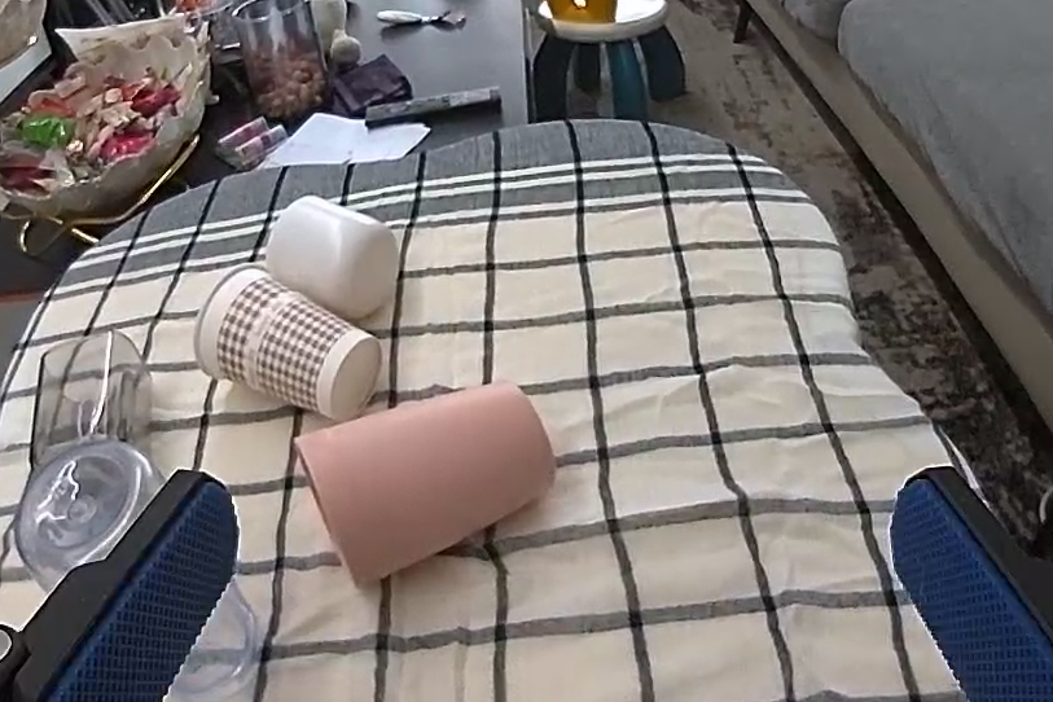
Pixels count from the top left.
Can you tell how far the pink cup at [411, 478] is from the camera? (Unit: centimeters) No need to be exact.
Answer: 32 centimeters
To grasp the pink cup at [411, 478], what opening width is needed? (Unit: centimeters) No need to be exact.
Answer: 6 centimeters
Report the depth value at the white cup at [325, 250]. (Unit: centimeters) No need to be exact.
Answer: 46 centimeters
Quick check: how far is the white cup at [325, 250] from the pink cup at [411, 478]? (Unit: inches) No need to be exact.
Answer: 7 inches
